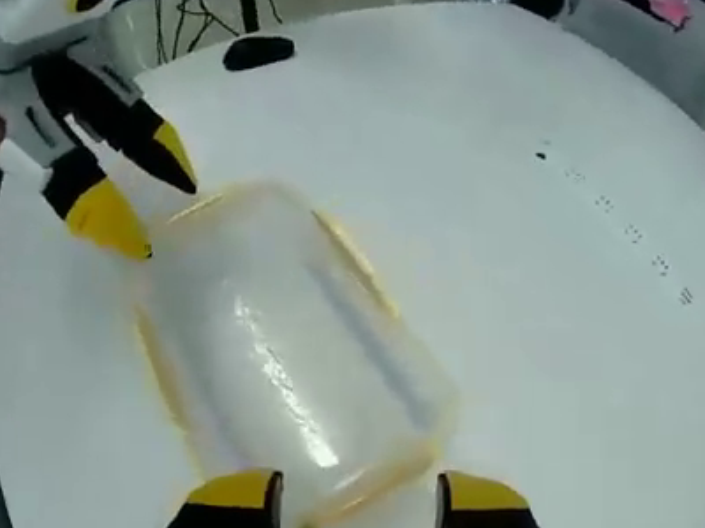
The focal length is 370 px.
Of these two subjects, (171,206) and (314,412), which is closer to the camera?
(314,412)

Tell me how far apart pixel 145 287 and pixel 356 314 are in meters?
0.16

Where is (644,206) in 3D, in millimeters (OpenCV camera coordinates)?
(326, -72, 320)

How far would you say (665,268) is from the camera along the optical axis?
273 millimetres

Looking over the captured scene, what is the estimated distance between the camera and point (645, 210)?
31.8cm

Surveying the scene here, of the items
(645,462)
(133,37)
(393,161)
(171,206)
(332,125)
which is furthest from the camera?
(133,37)

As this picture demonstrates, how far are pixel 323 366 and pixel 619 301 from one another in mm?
245

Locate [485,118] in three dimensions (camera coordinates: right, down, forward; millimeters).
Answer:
(151, -168, 383)

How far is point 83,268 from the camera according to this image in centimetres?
26.5

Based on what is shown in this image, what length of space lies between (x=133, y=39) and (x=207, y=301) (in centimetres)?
278.8

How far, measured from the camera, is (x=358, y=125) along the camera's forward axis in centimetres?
36.4

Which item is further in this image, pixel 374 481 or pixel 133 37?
pixel 133 37

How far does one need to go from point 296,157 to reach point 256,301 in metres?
0.15

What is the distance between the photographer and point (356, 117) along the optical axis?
0.37 m

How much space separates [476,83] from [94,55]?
437 millimetres

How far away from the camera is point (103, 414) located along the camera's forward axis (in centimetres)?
19.7

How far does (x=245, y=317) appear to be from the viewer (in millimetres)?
242

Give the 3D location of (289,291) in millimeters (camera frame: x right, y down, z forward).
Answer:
(-43, 19, 253)

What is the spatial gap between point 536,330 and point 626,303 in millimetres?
102

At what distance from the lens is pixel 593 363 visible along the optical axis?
0.727 feet

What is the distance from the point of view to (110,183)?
0.15m

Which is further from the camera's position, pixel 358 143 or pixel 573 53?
pixel 573 53

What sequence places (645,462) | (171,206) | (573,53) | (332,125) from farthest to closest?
(573,53) → (332,125) → (171,206) → (645,462)
